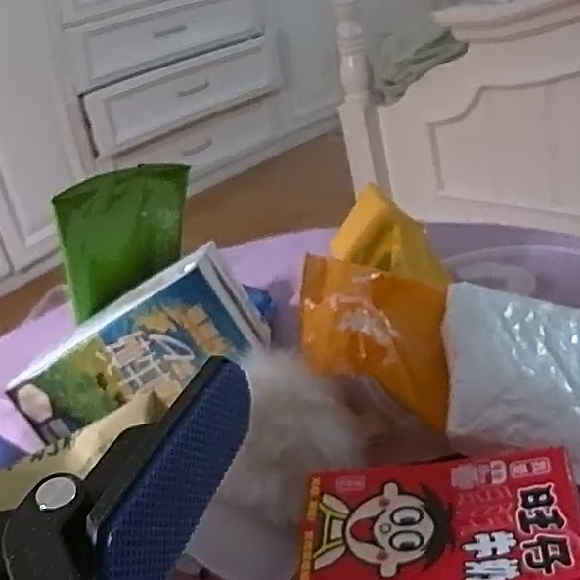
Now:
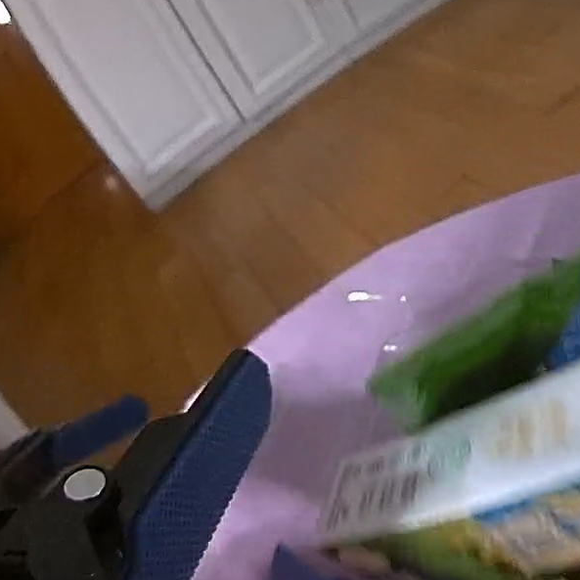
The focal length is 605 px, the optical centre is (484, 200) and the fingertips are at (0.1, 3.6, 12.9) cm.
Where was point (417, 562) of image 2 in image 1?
[66, 403]
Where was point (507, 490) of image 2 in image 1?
[120, 314]
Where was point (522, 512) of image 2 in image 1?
[128, 331]
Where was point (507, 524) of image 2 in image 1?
[120, 346]
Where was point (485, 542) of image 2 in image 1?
[107, 367]
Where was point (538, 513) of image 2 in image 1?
[137, 335]
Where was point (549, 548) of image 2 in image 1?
[147, 374]
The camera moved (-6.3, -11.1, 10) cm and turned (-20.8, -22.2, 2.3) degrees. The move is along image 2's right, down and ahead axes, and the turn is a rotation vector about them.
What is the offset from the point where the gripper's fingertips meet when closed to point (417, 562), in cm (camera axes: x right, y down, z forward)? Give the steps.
Same point in image 1: (66, 403)
Lens distortion: significant, but it mostly cancels in the depth
Corrected for the turn = (66, 403) rotated by (20.8, 22.2, -2.3) degrees = (366, 170)
Shift in y = 170 - 562 = -392 px
Pixels from centre = 170 - 200 = -30 px
Depth = (focal length * move down - pixels from centre * move ahead) / shift = (605 * (-11.1) - (-30) * 10) / (-392) = (-6715.5 - (-300)) / (-392) = -6415.5 / (-392) = 16.4 cm
Right of the camera ≈ -2.1 cm
Down from the camera ≈ 11.3 cm
From the fingertips = (right, down, depth) - fingertips = (-2.1, 11.3, 16.4) - (0.1, 3.6, 12.9) = (-2.2, 7.7, 3.5) cm
Between the fingers? no
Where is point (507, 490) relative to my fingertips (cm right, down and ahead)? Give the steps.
Same point in image 1: (120, 314)
Lens distortion: significant, but it mostly cancels in the depth
Corrected for the turn = (120, 314) rotated by (20.8, 22.2, -2.3) degrees = (392, 97)
Shift in y = 97 - 490 = -393 px
Pixels from centre = 97 - 200 = -103 px
Depth = (focal length * move down - pixels from centre * move ahead) / shift = (605 * (-11.1) - (-103) * 10) / (-393) = (-6715.5 - (-1030)) / (-393) = -5685.5 / (-393) = 14.5 cm
Right of the camera ≈ 0.6 cm
Down from the camera ≈ 7.6 cm
From the fingertips = (right, down, depth) - fingertips = (0.6, 7.6, 14.5) - (0.1, 3.6, 12.9) = (0.5, 4.0, 1.6) cm
Between the fingers? no
